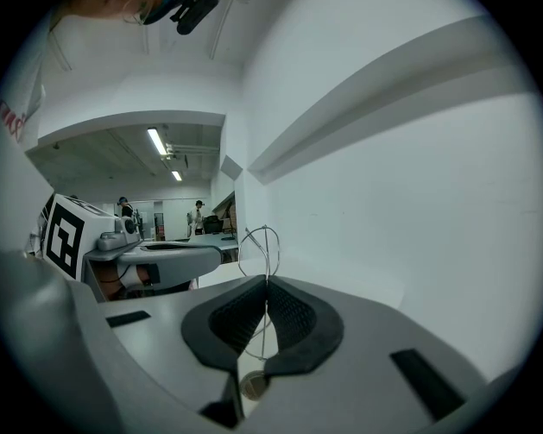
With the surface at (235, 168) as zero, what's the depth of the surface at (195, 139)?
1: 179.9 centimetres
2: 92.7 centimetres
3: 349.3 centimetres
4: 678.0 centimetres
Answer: 1: 179.9 centimetres
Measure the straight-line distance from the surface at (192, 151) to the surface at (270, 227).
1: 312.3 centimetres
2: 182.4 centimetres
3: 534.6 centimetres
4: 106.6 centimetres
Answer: 1: 312.3 centimetres
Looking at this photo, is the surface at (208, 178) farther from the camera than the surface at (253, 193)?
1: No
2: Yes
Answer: 2: Yes
